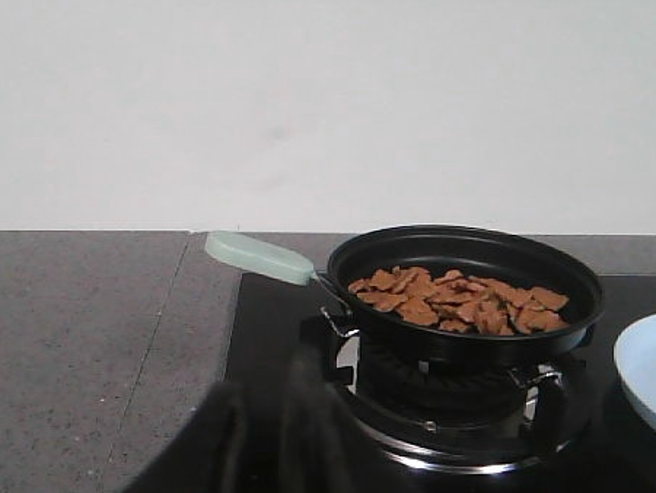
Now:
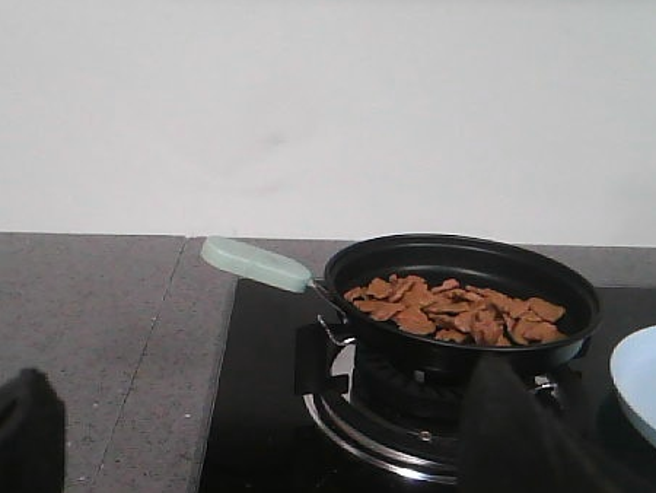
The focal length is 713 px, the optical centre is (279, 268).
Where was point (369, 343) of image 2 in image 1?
[373, 335]
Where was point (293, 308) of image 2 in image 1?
[297, 300]
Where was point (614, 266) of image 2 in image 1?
[618, 254]
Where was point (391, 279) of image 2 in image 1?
[394, 270]
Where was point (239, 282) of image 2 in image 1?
[243, 275]
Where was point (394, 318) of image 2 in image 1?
[397, 309]
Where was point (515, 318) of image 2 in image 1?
[518, 308]
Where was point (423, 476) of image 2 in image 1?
[429, 466]
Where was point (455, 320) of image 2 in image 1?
[458, 310]
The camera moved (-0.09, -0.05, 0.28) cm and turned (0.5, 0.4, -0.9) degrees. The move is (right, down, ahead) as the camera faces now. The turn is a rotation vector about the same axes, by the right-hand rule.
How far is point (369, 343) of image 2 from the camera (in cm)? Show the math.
In image 1: (373, 335)
Lens distortion: small
Corrected for the turn = (373, 335) rotated by (-0.5, -0.4, 0.9) degrees = (367, 343)
Parallax in x = 367 − 369 = -2 px, too small to triangulate
Depth by eye ≈ 40.9 cm
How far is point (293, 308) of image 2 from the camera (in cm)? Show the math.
In image 1: (297, 300)
Lens distortion: small
Corrected for the turn = (297, 300) rotated by (-0.5, -0.4, 0.9) degrees = (291, 306)
Parallax in x = 291 − 293 = -2 px, too small to triangulate
Depth by eye ≈ 59.5 cm
